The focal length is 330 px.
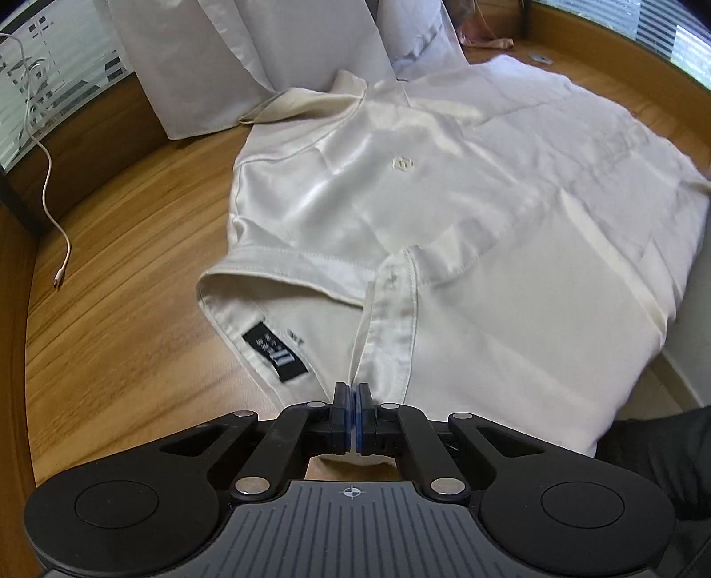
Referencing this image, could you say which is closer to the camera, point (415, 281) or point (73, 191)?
point (415, 281)

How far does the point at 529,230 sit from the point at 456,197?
0.07 m

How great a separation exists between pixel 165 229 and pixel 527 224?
0.34 m

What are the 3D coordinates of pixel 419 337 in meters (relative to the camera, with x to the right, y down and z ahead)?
(0.042, 0.020, 0.196)

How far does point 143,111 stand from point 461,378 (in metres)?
0.53

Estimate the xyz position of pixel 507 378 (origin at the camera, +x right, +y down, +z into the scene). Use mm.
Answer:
(95, 44, 180)

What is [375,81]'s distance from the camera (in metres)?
0.38

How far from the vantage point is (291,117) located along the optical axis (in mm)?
380

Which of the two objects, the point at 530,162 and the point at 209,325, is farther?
the point at 530,162

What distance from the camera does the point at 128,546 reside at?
3.5 cm

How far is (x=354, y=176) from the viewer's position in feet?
0.94

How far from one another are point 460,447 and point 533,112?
1.520ft

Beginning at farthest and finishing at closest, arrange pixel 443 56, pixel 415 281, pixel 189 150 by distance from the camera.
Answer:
pixel 443 56
pixel 189 150
pixel 415 281

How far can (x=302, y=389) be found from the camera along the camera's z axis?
187 mm

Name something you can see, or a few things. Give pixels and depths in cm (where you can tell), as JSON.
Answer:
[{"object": "white cable", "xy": [48, 214]}, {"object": "dark sleeve", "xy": [657, 449]}, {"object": "black label", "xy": [276, 351], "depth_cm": 20.9}]

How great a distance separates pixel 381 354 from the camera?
0.19m

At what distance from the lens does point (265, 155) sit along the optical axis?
12.92 inches

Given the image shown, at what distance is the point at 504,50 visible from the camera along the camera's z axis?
0.51 m
